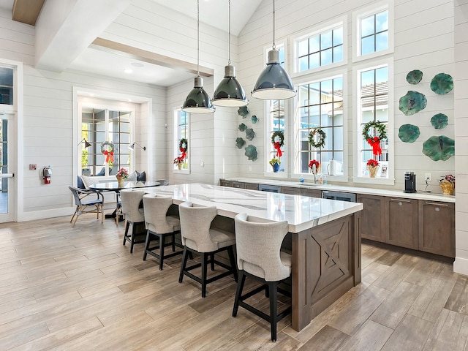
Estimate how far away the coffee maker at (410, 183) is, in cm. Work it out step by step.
Endpoints: (410, 171), (410, 193)
True size: about 29.7 cm
Apparent size = 193 - 171 = 22 px
Focal length: about 290 px
Distance = focal length * true size / apparent size = 290 * 29.7 / 22 = 391.5 cm
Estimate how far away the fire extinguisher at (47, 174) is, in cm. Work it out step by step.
Endpoints: (47, 166), (47, 184)
True size: about 38.0 cm
Apparent size = 184 - 166 = 18 px
Distance = focal length * true size / apparent size = 290 * 38.0 / 18 = 612.2 cm
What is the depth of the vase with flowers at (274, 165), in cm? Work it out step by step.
Endpoints: (275, 157), (275, 172)
True size: about 32.6 cm
Apparent size = 172 - 157 = 15 px
Distance = focal length * true size / apparent size = 290 * 32.6 / 15 = 630.3 cm
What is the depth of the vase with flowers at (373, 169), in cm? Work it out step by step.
Endpoints: (371, 158), (374, 177)
True size: about 30.6 cm
Apparent size = sqrt((374 - 371)^2 + (177 - 158)^2) = 19 px
Distance = focal length * true size / apparent size = 290 * 30.6 / 19 = 467.1 cm
